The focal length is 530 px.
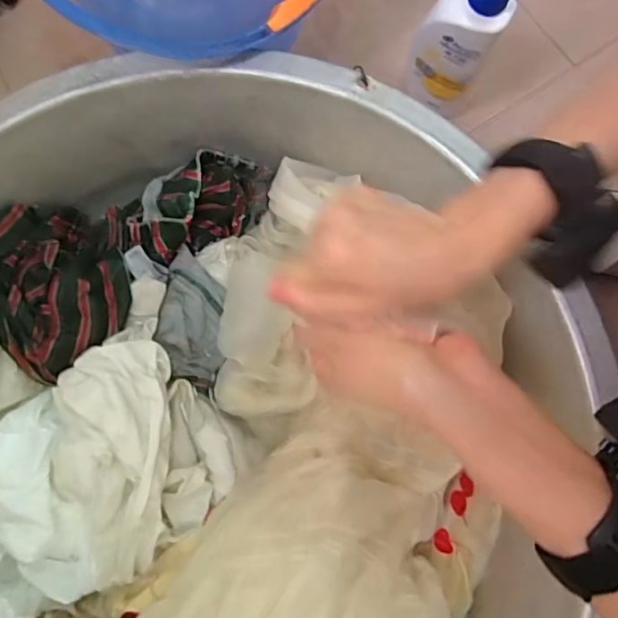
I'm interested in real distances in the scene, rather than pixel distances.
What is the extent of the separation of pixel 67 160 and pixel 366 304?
0.367 meters

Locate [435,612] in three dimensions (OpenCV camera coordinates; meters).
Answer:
(0.096, 0.221, 0.441)

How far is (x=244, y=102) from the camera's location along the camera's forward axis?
477 millimetres

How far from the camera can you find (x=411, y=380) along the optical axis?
28.2 cm

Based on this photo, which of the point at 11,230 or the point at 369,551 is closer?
the point at 369,551

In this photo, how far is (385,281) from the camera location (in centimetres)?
29.4

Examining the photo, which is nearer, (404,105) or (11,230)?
(404,105)

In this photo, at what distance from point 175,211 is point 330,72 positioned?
0.639 ft

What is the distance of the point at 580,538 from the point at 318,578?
0.650ft

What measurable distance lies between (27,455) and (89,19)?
35.8 centimetres

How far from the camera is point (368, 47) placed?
2.024 feet

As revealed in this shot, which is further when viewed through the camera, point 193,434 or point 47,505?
point 193,434

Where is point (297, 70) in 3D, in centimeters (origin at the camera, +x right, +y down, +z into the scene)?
(-1.0, -21.7, 45.1)

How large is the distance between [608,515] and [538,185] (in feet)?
0.564

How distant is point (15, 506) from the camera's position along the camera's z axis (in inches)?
17.89

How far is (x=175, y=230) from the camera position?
0.505 metres

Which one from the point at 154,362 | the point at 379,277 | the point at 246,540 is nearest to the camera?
the point at 379,277

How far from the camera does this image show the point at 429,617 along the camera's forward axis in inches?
17.16

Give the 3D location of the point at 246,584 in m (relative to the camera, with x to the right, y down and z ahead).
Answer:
(-0.044, 0.189, 0.418)

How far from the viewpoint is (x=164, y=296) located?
0.502 metres

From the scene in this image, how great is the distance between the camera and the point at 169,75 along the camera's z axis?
44.4cm

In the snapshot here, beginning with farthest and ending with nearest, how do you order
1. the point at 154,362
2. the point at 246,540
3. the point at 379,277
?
the point at 154,362 > the point at 246,540 > the point at 379,277

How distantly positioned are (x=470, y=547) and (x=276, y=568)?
0.594 feet
